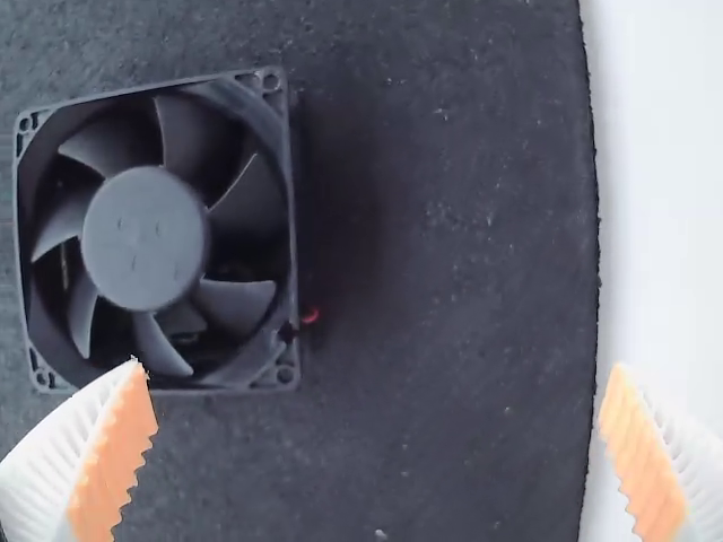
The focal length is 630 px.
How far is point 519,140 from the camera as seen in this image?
0.653ft

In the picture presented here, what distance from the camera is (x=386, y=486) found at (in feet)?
0.706

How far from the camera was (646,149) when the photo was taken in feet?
0.643

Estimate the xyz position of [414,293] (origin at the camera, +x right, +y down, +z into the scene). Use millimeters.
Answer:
(14, 3, 205)

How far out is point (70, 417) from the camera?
0.109m

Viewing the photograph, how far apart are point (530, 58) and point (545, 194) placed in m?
0.048

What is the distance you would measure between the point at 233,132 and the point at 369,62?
5.4 cm

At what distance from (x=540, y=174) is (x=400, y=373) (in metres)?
0.082

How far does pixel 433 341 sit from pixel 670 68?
0.135 metres

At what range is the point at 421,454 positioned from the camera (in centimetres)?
21.4

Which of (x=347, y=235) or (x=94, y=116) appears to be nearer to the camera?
(x=94, y=116)

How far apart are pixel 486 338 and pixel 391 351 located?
0.032 m

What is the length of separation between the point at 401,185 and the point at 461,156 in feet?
0.073

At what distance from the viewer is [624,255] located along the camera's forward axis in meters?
0.202

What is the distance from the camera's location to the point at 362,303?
206 millimetres

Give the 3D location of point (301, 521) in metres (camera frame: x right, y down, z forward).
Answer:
(-0.026, 0.089, 0.217)

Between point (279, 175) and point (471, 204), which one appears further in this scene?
point (471, 204)

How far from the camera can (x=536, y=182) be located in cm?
20.1

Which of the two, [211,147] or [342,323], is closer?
[211,147]

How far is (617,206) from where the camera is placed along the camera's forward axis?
20.0 centimetres

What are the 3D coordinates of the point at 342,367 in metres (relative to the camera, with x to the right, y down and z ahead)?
(-0.009, 0.028, 0.209)
